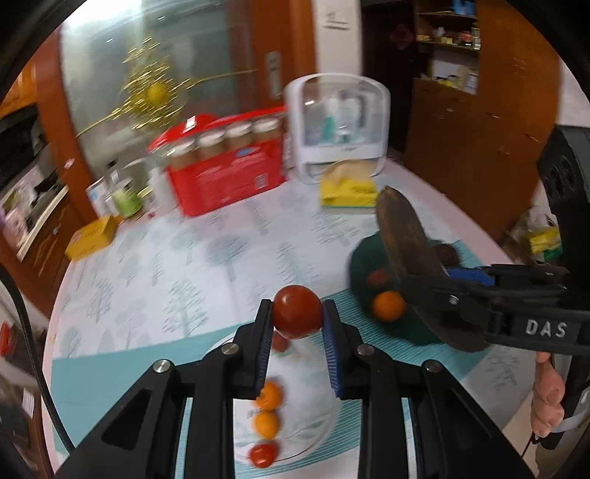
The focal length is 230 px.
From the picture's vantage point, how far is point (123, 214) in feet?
1.722

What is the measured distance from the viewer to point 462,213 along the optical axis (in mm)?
488

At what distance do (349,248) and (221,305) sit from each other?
9.93 inches

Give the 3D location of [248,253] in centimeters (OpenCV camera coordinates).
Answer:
(-8.7, 0.7, 42.9)

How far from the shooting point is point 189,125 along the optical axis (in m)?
0.403

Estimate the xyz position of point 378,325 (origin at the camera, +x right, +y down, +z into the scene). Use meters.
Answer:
(0.117, 0.105, 0.285)

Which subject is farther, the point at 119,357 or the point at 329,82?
the point at 329,82

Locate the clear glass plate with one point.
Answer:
[313,439]

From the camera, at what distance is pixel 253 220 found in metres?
0.501

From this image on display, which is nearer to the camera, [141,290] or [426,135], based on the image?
[141,290]

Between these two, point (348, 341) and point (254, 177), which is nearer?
point (348, 341)

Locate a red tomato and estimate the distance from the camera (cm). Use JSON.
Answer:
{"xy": [297, 311], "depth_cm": 10.9}

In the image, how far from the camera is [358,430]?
0.671 feet

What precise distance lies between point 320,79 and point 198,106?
35.4cm

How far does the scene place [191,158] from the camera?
1.381ft

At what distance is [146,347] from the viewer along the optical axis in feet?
0.951

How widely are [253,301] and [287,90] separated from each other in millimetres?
504

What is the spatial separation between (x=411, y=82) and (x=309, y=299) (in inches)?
98.73

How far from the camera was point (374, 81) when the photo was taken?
43.9cm
